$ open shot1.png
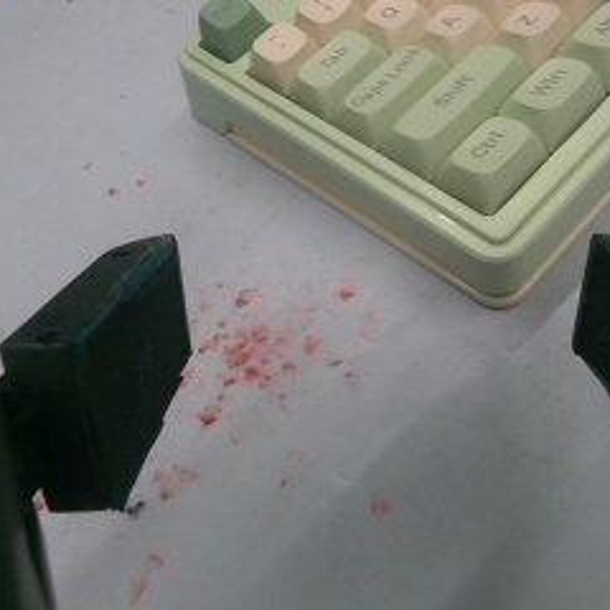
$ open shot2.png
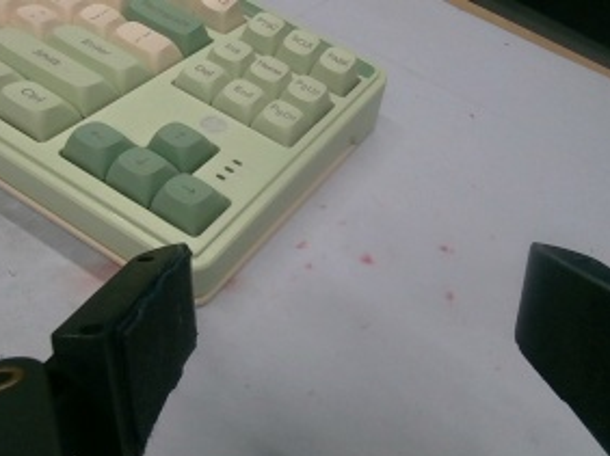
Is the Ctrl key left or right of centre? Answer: left
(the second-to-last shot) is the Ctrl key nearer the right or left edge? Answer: right
